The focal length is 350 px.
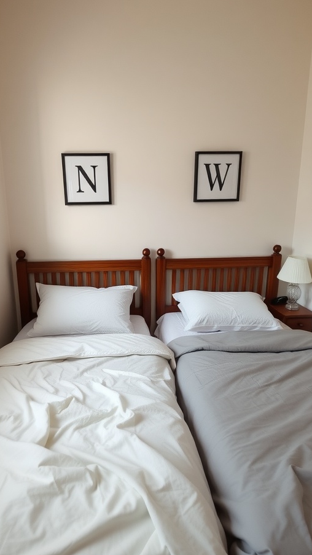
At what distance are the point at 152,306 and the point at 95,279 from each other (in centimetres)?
48

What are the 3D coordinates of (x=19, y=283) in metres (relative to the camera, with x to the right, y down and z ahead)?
(-0.96, 0.04, 2.44)

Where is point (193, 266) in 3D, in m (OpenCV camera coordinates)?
(0.28, -0.08, 2.59)

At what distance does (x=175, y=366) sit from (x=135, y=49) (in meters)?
2.03

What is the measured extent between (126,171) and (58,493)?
1.94 metres

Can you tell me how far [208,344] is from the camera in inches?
78.5

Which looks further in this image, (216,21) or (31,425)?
(216,21)

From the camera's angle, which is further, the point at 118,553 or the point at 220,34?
the point at 220,34

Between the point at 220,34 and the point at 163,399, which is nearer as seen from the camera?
the point at 163,399

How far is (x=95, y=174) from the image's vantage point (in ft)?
7.79

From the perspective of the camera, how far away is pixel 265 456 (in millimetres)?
1231

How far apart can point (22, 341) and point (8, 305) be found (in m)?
0.55

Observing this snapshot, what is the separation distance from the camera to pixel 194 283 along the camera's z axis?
8.73 ft

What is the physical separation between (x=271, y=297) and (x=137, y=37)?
2.07 meters

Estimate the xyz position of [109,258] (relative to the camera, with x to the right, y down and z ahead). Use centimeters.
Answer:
(-34, -14, 254)

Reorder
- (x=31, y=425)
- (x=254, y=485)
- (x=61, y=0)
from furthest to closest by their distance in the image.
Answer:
1. (x=61, y=0)
2. (x=31, y=425)
3. (x=254, y=485)

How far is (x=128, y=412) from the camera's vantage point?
141 centimetres

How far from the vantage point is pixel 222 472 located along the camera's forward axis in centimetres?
123

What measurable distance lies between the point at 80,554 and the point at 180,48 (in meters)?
2.64

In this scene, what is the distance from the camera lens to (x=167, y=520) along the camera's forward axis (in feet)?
3.24

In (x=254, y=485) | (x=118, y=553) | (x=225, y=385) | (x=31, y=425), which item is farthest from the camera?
(x=225, y=385)

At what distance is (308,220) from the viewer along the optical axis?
2.54 m

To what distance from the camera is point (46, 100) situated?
2236mm
